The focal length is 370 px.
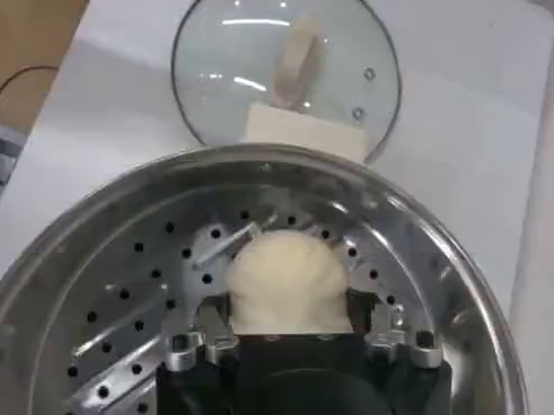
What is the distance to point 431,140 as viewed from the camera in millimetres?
468

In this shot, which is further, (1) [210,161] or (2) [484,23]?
(2) [484,23]

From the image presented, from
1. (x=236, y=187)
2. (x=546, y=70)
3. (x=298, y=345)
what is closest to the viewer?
(x=298, y=345)

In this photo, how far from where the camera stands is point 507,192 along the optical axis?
467 mm

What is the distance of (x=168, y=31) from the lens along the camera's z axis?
1.501ft

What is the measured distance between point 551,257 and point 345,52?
34.8 cm

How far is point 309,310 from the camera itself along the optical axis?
189mm

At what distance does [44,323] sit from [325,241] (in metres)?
0.193

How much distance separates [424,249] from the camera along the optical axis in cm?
22.3

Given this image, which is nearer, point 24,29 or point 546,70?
point 546,70

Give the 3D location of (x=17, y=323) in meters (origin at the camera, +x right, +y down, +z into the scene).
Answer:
(-0.140, 0.062, 0.193)

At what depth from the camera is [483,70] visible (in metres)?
0.498

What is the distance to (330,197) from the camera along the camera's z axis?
24.9 cm

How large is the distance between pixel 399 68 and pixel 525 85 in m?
0.178

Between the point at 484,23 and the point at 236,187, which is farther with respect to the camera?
the point at 484,23

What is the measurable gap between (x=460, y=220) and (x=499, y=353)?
0.899 ft

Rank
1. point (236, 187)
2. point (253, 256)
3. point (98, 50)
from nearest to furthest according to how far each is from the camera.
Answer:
point (253, 256) < point (236, 187) < point (98, 50)

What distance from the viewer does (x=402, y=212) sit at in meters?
0.210

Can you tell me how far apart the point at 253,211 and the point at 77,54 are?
33.4 centimetres

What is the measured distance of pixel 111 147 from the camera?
1.378 ft

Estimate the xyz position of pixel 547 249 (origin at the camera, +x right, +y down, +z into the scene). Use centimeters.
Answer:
(31.8, 5.0, 43.0)

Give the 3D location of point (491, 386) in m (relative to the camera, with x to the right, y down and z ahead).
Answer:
(0.125, 0.104, 0.211)

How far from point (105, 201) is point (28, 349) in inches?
4.25
